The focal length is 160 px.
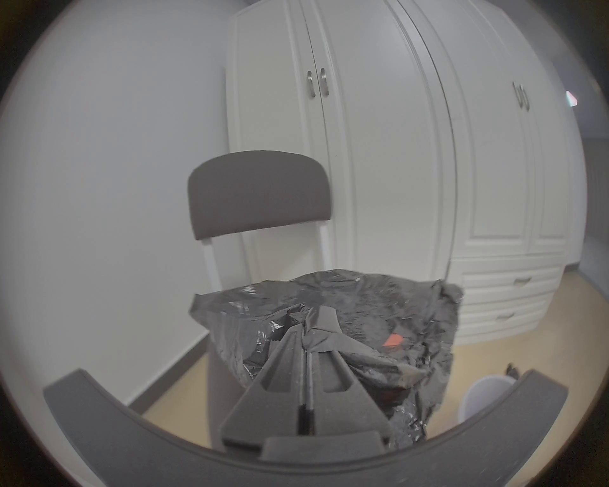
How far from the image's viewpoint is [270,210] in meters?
0.410

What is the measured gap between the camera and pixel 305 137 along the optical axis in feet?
1.591

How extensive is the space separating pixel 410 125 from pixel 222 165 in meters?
0.539

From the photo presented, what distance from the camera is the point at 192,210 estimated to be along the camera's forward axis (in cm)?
33.5

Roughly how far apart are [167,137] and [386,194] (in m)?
0.853

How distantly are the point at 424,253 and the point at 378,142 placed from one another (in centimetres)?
37.9

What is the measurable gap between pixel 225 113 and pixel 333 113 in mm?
483

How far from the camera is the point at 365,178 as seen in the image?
0.469m

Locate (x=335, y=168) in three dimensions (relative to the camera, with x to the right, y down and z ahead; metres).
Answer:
(0.098, -0.243, 0.488)

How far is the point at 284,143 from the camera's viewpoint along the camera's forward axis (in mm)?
515

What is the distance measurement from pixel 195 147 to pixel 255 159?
0.430m

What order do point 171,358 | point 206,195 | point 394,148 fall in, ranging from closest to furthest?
point 206,195 < point 394,148 < point 171,358

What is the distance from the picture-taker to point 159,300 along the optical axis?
0.494 m

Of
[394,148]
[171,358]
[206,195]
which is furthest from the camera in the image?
[171,358]

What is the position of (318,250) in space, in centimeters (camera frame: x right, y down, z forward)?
(5.2, 2.1, 59.1)

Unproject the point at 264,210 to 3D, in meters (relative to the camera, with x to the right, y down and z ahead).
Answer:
(-0.100, -0.087, 0.402)

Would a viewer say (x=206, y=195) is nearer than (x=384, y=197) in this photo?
Yes

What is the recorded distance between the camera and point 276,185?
1.342 feet

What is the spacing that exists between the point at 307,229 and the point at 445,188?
474 millimetres

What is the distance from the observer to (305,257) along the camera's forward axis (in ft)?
2.030

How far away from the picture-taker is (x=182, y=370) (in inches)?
20.43

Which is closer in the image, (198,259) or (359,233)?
(359,233)
